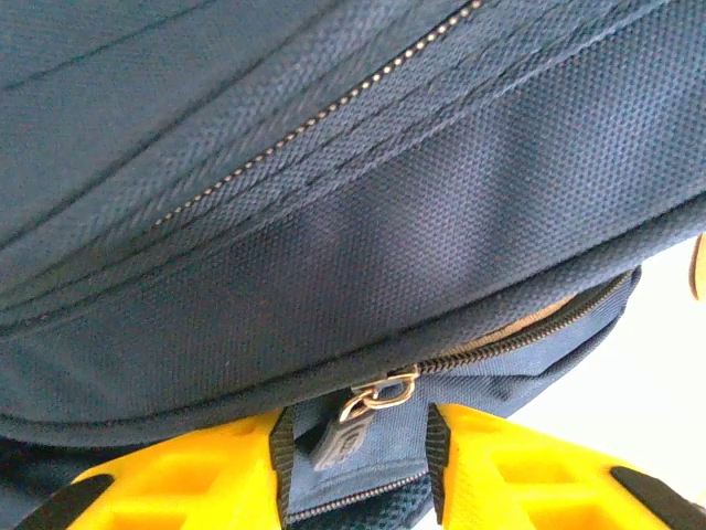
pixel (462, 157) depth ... 3 in
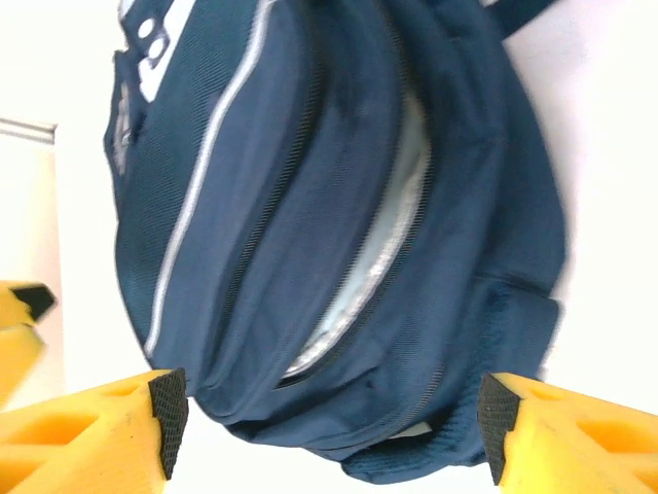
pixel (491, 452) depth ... 3 in
